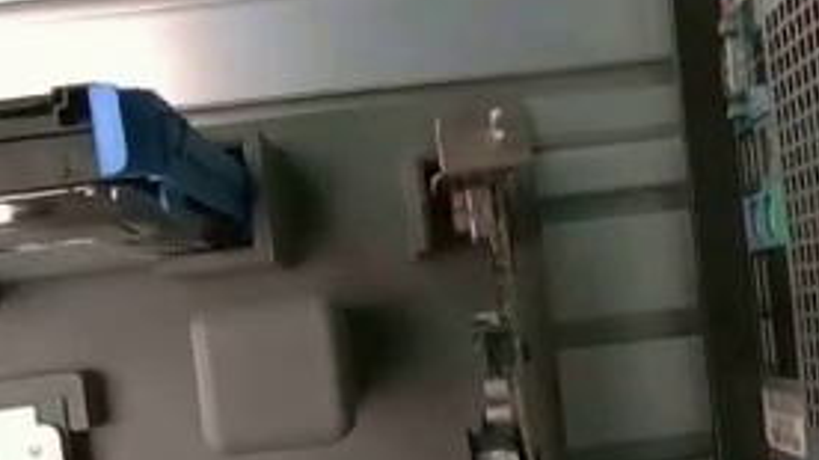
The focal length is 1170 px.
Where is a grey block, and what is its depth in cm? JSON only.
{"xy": [271, 360], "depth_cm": 22.3}
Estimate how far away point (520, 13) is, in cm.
36.5
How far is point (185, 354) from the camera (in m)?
0.360
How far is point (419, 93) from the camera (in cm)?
36.9
